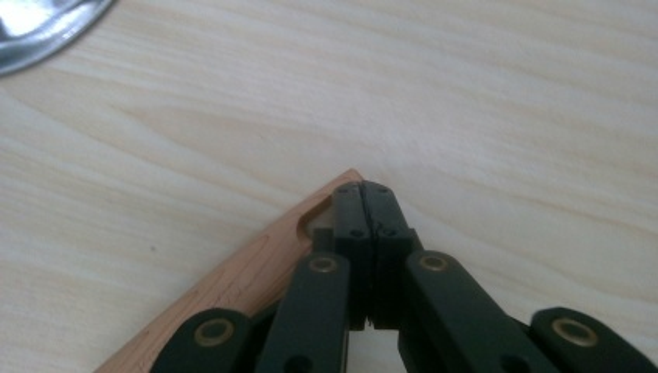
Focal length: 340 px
Work out how far point <118, 338> is from the camera's viewpoint. Roughly is fine.

0.13 m.

From the camera, how far is point <76, 348>? Roughly is fine.

0.13 m.

Ranking the wooden handle at <256, 272> and point <415, 64> by distance from the camera, which comes out farther?

Point <415, 64>.

the camera and point <263, 300> less than 0.061 m apart? Yes or no?

No.

Now find how far the wooden handle at <256, 272> is from point <76, 348>. Roughly is fine.

0.08 m.

I need to know which is nearer the camera, point <308, 292> or point <466, 108>.

Point <308, 292>.

What's the as-the-crow-flies distance from point <466, 108> to point <118, 338>? Roughly is fine.

0.16 m.

Less than 0.092 m from the camera: is that where point <213, 36> is? Yes or no?

No.

